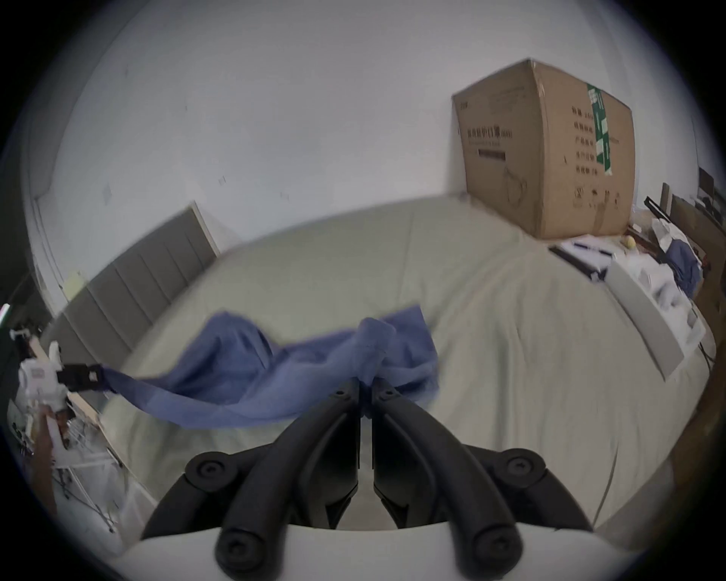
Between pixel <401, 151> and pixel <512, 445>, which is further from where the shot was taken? pixel <401, 151>
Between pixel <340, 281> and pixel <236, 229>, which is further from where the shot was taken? pixel <236, 229>
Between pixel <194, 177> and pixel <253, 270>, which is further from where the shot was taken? pixel <194, 177>
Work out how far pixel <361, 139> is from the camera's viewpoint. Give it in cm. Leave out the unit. 83.2
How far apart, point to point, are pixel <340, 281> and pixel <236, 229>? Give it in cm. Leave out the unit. 97.6
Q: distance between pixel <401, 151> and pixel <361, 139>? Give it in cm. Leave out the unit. 19.1
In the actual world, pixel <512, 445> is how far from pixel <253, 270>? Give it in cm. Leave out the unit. 84.5
